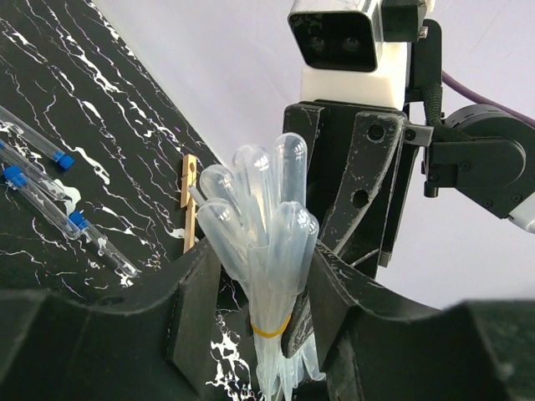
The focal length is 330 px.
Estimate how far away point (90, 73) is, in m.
0.424
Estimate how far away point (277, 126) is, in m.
0.576
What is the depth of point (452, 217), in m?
0.578
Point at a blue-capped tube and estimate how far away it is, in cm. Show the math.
Position in the image: (13, 175)
Endpoints: (7, 168), (75, 239)
Span in the image = √((75 − 7)² + (239 − 168)²) = 98 px
Physical span ≈ 8.5 cm
Depth = focal length × physical span / span in the image = 330 × 8.5 / 98 = 28.6 cm
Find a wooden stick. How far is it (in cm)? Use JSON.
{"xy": [190, 160], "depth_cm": 47.9}
